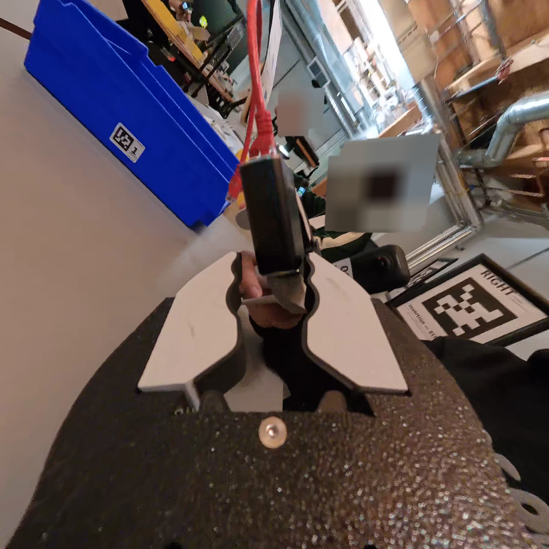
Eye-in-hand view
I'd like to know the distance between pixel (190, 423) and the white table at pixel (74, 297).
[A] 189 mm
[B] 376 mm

A

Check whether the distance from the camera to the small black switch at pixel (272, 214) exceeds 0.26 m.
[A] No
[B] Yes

A

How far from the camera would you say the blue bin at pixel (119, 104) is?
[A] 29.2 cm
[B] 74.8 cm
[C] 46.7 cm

A

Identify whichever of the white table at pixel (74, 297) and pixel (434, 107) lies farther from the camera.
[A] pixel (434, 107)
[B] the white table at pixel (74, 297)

A

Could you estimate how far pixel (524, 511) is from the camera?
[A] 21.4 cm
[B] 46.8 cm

A

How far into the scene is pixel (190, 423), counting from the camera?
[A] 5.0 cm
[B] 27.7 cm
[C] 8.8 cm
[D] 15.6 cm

A

